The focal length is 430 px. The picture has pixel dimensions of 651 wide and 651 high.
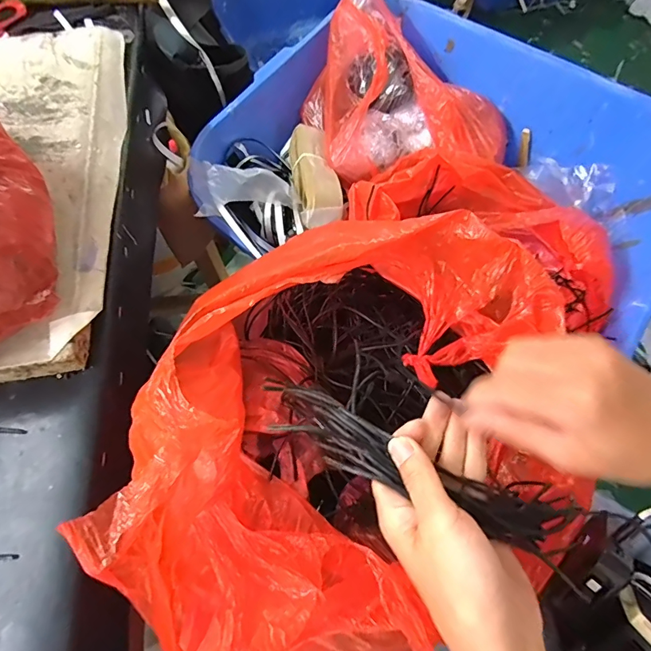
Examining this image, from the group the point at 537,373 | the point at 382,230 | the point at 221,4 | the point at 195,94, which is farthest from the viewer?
the point at 221,4

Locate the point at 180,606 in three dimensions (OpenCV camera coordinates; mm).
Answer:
(-90, 173, 262)

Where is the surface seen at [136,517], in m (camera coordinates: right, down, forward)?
(-0.083, 0.084, 0.187)

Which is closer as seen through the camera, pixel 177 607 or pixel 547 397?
pixel 547 397

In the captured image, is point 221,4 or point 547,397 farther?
point 221,4

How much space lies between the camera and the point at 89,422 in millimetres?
314

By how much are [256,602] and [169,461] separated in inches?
4.40

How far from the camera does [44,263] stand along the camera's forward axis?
0.307 metres

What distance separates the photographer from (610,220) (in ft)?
2.109

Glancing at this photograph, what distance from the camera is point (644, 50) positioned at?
1.529m

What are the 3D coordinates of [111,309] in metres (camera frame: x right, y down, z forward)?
(-0.179, -0.013, 0.355)

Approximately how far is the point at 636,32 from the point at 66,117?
6.936 ft

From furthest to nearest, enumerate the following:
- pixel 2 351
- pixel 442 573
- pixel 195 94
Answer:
pixel 195 94 > pixel 2 351 > pixel 442 573

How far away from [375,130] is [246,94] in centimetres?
18.9

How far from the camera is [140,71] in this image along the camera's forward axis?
19.86 inches

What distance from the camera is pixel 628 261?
55.3cm

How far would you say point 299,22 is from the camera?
1.623 metres

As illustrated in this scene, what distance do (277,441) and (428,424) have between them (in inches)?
5.23

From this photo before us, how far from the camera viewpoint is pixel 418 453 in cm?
25.4

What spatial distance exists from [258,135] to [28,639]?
589 millimetres

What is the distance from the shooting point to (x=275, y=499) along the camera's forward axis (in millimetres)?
315

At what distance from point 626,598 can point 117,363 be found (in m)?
0.423
